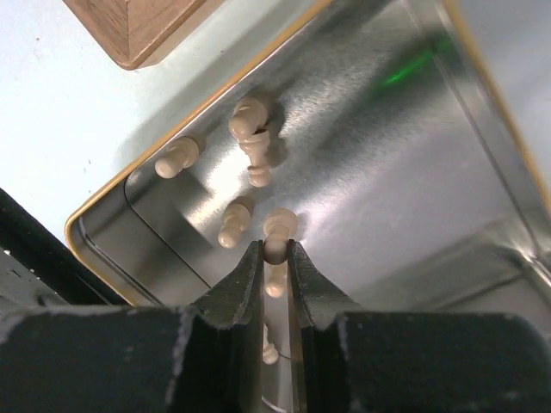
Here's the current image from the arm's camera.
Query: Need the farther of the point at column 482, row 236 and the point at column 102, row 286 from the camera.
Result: The point at column 102, row 286.
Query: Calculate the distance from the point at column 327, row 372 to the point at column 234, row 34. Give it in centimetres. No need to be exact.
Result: I'd say 16cm.
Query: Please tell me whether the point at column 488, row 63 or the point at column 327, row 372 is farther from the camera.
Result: The point at column 488, row 63 is further.
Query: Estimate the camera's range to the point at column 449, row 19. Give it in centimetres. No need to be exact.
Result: The camera is 10cm from the point at column 449, row 19.
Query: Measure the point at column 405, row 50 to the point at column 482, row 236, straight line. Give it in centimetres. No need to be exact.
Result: Just about 11cm.
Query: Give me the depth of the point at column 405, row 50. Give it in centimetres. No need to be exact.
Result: It's about 15cm away.
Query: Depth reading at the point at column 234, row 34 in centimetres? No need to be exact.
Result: It's about 16cm away.
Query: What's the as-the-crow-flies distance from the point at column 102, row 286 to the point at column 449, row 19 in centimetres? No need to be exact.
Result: I get 27cm.
